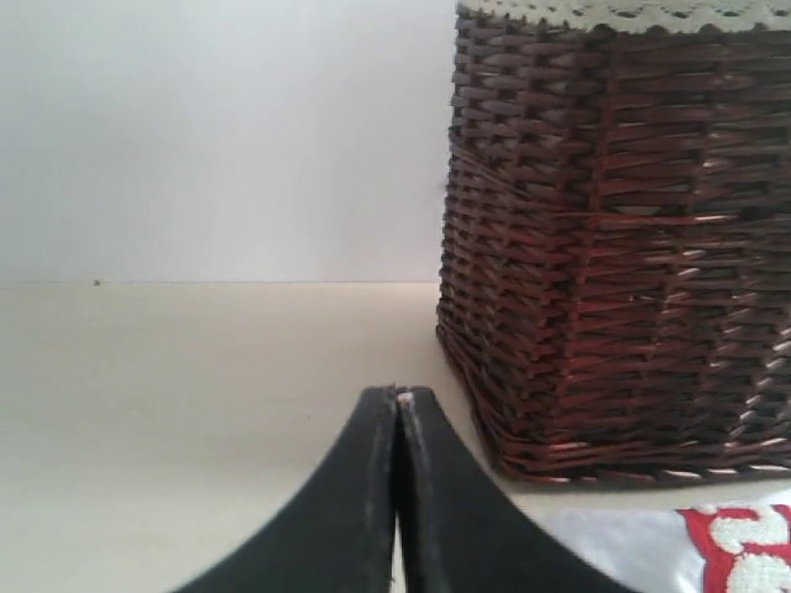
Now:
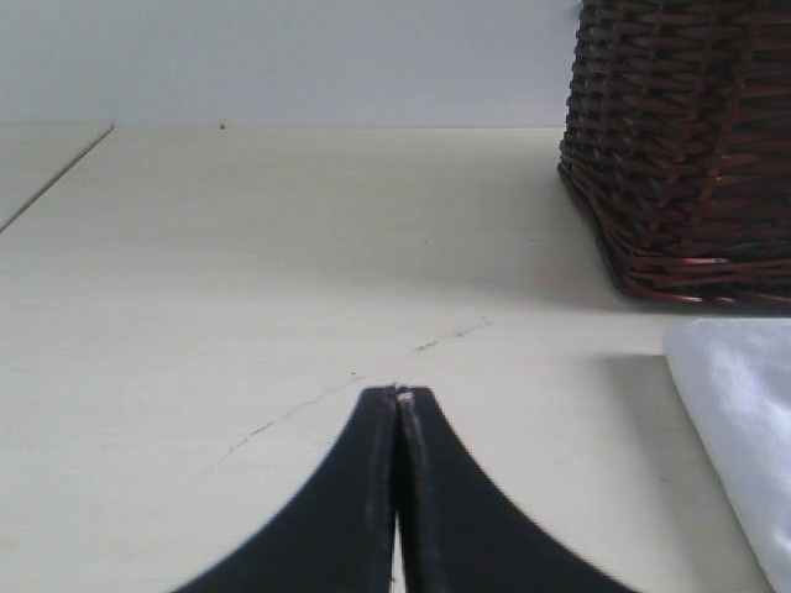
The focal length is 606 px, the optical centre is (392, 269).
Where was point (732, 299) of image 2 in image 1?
[595, 478]
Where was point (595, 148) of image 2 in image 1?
[465, 323]
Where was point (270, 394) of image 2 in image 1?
out of view
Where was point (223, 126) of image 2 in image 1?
[97, 282]
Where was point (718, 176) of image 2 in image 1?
[569, 374]
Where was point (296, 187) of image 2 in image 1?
[171, 357]
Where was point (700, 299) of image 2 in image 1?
[568, 479]
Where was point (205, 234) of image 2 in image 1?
[65, 422]
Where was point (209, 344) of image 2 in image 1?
[60, 571]
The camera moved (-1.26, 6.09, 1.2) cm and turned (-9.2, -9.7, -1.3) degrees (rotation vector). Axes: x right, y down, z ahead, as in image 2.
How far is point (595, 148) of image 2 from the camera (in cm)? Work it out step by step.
Same point in image 1: (465, 323)
Lens distortion: small
Corrected for the turn = (465, 323) rotated by (9.2, 9.7, 1.3) degrees = (572, 228)
Parallax in y = 228 − 148 = 80 px
Pixels from centre = 228 − 269 = -41 px
Depth = (focal length × move down − pixels from centre × move ahead) / parallax = (606 × 6.09 − (-41) × 1.2) / 80 = (3690.54 − (-49.2)) / 80 = 3739.74 / 80 = 46.7 cm
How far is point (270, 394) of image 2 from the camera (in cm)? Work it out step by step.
Same point in image 1: out of view, so can't triangulate
Depth by eye ≈ 35.3 cm
